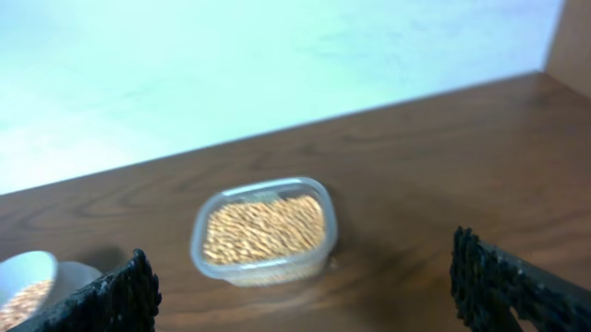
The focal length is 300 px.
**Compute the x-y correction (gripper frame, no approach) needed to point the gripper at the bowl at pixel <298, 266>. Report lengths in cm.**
0.5 centimeters to the right, then 14.9 centimeters down

